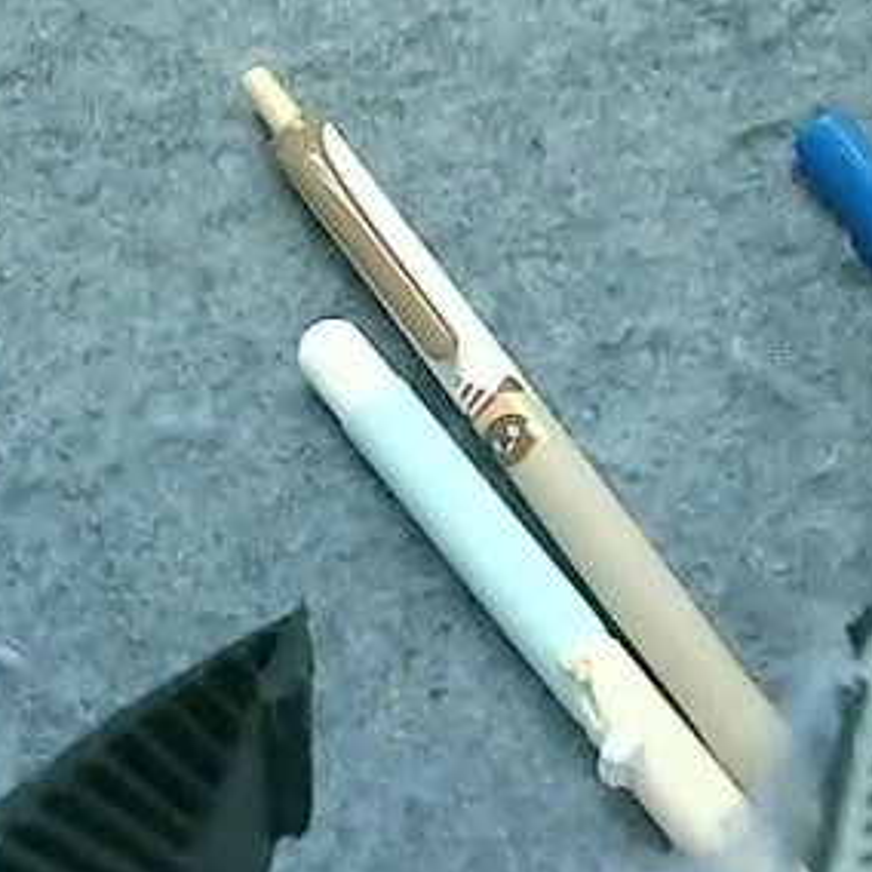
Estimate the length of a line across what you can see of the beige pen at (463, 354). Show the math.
Real size ≈ 13.2 cm
Edge pixels: (252, 69), (767, 765)
Apparent size = √((767 - 252)² + (765 - 69)²) = 866 px
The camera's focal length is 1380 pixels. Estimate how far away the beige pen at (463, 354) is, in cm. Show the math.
Depth = focal length × real size / apparent size = 1380 × 13.2 / 866 = 21.0 cm
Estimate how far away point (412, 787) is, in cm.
20.8
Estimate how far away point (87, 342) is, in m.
0.229
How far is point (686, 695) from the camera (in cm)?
19.6
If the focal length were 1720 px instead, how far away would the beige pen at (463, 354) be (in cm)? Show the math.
Depth = focal length × real size / apparent size = 1720 × 13.2 / 866 = 26.2 cm
